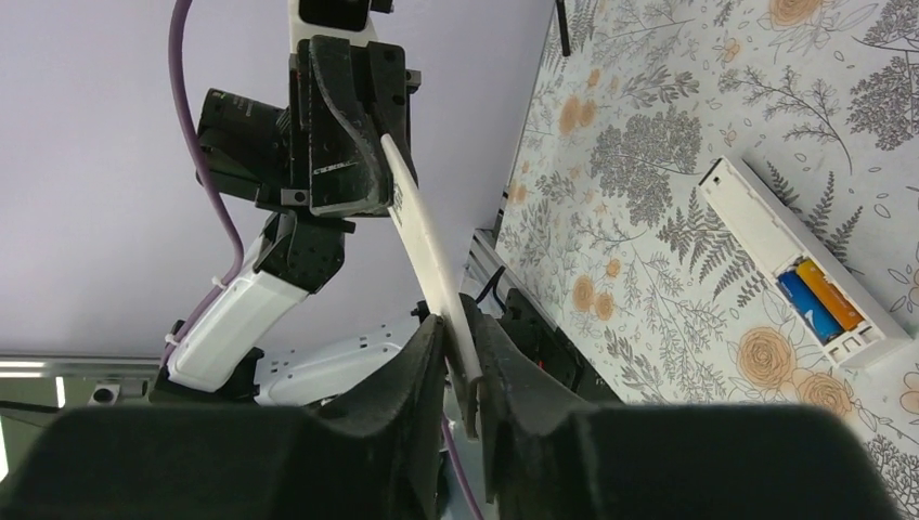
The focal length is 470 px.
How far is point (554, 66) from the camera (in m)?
0.613
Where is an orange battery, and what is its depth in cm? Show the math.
Position in the image: (809, 271)
Opposite edges: (802, 263), (856, 326)
Span in the image = √((856 − 802)² + (326 − 263)²) = 83 px
Real span ≈ 4.2 cm
Depth = focal length × real span ÷ span in the image = 470 × 4.2 ÷ 83 = 23.8 cm
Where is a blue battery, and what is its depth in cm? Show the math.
Position in the image: (825, 325)
Opposite edges: (783, 274), (834, 337)
Span in the image = √((834 − 783)² + (337 − 274)²) = 81 px
Real span ≈ 4.3 cm
Depth = focal length × real span ÷ span in the image = 470 × 4.3 ÷ 81 = 25.0 cm
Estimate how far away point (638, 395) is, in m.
0.409
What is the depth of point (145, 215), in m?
0.691
